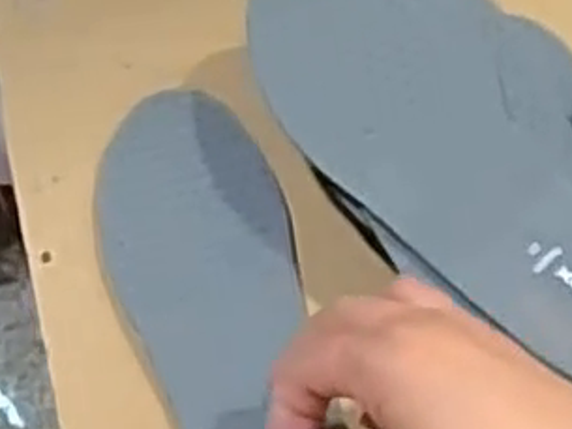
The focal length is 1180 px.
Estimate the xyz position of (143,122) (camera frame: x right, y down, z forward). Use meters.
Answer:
(-0.058, -0.038, 0.478)

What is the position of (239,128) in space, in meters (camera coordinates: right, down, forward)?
(-0.019, -0.036, 0.485)

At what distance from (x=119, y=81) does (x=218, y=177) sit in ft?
0.209

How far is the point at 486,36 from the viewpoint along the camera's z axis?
46.7cm

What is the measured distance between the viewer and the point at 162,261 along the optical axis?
455 millimetres

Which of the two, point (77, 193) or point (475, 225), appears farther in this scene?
point (77, 193)

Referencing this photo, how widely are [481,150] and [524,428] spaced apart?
0.149 m

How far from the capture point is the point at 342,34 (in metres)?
0.455

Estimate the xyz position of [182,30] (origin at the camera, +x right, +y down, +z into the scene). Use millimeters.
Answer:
(-45, -80, 507)

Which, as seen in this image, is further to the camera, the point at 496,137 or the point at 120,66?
the point at 120,66

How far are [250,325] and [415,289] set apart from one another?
88 mm

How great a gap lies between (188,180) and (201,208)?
0.044 ft

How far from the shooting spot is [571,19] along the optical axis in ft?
1.682

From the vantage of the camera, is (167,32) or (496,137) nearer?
(496,137)

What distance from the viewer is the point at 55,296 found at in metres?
0.457

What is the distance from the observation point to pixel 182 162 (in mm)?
473

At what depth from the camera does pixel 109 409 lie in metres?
0.445

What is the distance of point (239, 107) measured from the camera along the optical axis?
1.622 ft

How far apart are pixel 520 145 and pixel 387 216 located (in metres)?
0.059

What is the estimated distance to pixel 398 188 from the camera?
43.6cm

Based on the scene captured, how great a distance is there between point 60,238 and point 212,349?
3.10 inches
